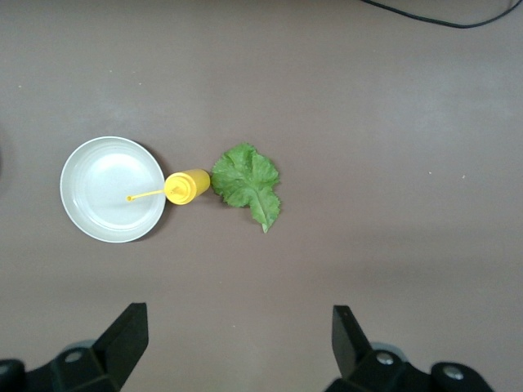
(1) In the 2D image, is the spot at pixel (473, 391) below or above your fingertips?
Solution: In the 2D image, the spot at pixel (473, 391) is below the fingertips.
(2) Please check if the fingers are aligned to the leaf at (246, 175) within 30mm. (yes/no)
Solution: no
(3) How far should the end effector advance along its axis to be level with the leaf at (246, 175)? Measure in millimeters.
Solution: That'd be 434mm.
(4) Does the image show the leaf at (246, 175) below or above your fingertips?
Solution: The leaf at (246, 175) appears above the fingertips in the image.
